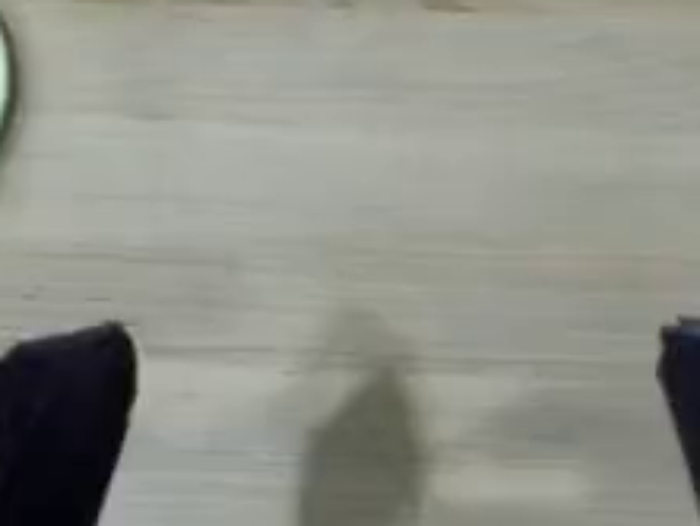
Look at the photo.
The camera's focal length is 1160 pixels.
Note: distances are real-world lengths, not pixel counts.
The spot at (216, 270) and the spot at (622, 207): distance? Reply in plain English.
I get 5.9 in.
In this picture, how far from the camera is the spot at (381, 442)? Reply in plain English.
Looks like 16.2 in.
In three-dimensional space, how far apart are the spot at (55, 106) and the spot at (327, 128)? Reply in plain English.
The distance is about 4.1 in.
